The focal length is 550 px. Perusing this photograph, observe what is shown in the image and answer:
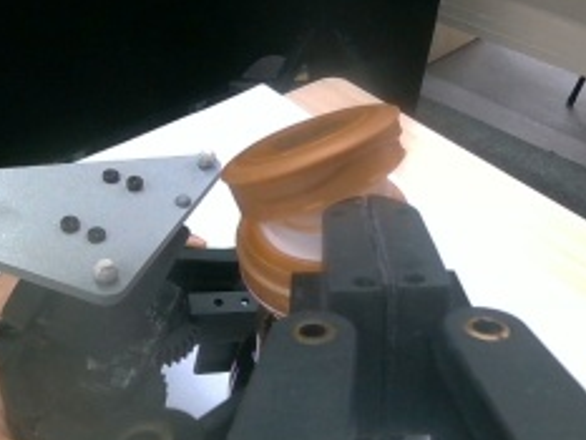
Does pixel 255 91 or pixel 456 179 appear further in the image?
pixel 255 91

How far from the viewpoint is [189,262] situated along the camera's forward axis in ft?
0.634

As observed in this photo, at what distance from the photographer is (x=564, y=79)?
5.934 ft

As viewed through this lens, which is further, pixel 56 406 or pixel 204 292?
pixel 204 292

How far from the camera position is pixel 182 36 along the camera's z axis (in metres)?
1.056

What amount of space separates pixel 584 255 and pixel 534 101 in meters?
1.466

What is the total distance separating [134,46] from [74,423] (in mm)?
959

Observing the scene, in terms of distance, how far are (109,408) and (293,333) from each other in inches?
4.49

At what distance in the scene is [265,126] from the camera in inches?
21.66

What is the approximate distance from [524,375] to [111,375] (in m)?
0.132

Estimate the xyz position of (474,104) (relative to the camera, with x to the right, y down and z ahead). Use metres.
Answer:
(0.590, -0.377, 1.747)

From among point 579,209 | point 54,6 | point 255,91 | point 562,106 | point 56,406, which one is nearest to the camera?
point 56,406

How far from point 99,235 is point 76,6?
0.909m

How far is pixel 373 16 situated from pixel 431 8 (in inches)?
8.84

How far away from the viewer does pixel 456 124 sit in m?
1.674

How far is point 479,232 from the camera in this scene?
0.443 metres

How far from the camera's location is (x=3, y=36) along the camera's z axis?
865 mm

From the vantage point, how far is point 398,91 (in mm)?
1537

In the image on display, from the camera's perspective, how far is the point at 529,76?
1.834 metres

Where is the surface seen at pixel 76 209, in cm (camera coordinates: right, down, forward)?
(-5.2, -0.3, 13.4)

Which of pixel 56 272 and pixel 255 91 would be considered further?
pixel 255 91

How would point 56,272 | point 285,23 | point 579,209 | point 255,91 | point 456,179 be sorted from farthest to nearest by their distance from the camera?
point 579,209
point 285,23
point 255,91
point 456,179
point 56,272

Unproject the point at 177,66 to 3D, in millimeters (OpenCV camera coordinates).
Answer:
(-228, -304, 1085)
